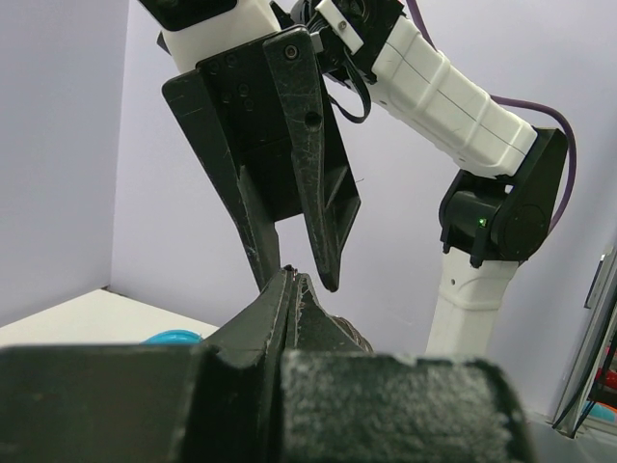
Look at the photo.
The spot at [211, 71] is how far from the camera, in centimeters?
roughly 18.9 cm
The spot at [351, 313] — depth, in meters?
roughly 0.796 m
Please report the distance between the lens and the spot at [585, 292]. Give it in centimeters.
roughly 66.6 cm
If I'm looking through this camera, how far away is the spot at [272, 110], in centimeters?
roughly 19.8 cm
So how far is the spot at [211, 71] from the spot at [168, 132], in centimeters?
roughly 72.2 cm
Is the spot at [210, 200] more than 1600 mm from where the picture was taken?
no
